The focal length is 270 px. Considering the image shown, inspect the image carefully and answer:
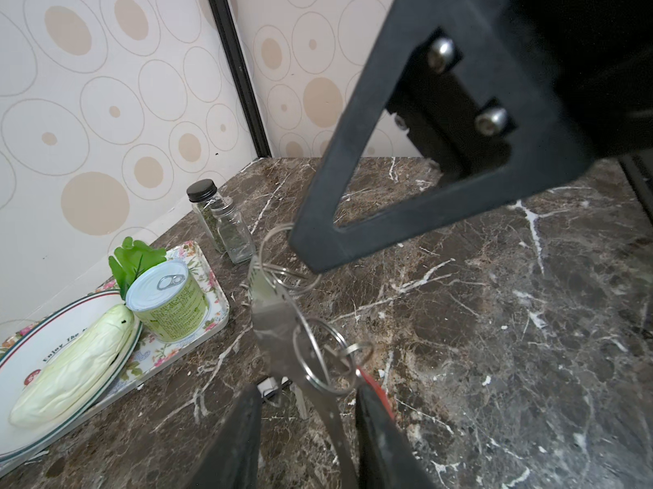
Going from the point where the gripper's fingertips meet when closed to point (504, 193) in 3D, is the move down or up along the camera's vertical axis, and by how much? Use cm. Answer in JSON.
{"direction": "up", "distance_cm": 6.4}

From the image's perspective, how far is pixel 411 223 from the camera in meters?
0.08

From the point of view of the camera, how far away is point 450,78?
0.07 metres

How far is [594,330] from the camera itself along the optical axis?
0.26 m

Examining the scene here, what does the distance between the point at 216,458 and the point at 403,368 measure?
0.748 feet

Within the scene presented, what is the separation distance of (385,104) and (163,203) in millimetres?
618

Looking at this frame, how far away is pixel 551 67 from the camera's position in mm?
71

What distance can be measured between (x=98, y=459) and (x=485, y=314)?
393 mm

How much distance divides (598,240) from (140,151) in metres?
0.71

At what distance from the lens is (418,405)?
0.773ft

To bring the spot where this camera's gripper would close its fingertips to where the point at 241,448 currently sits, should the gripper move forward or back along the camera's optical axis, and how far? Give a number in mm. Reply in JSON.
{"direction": "back", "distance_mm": 28}

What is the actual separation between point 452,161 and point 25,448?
40.2 cm

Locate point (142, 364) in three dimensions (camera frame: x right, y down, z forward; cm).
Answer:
(-21.8, 13.2, 30.7)

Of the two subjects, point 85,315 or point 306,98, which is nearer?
point 85,315

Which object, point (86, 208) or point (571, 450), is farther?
point (86, 208)

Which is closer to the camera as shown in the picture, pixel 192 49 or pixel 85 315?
pixel 85 315

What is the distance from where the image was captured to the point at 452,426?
22.2cm

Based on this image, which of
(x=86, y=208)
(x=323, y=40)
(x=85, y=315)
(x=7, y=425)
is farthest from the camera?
(x=323, y=40)

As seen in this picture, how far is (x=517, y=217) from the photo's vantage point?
1.252 feet

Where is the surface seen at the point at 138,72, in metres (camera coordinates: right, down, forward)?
(-0.355, -0.304, 0.490)

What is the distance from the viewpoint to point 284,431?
23.5 centimetres

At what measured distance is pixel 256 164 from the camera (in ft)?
2.31

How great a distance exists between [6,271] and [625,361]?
0.73 metres

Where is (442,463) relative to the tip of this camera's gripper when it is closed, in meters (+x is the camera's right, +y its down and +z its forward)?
(0.092, 0.098, 0.112)

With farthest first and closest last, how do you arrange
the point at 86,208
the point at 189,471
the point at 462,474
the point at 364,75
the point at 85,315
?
the point at 86,208, the point at 85,315, the point at 189,471, the point at 462,474, the point at 364,75

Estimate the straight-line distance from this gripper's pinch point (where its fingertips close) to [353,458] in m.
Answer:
0.16

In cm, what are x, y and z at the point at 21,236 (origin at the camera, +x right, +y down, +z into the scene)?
(-46.1, -1.1, 37.8)
